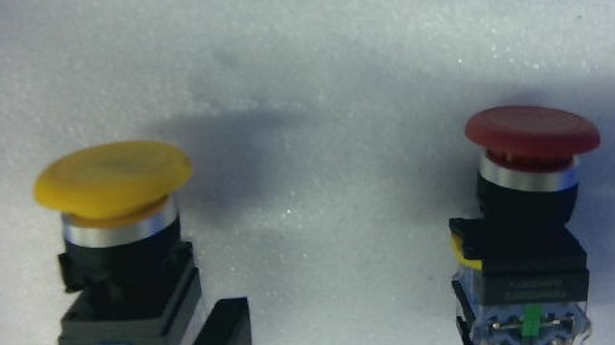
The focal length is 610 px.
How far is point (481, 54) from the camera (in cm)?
19.8
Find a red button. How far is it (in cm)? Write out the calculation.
Location: (522, 137)
Edge pixels: (469, 139), (599, 139)
Apparent span = 599 - 469 = 130 px
Physical span: about 3.8 cm
Distance from the camera = focal length * physical span / apparent span = 610 * 3.8 / 130 = 17.8 cm
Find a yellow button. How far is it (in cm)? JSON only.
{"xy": [111, 181], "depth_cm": 16.3}
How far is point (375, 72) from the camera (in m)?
0.196
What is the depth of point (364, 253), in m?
0.207
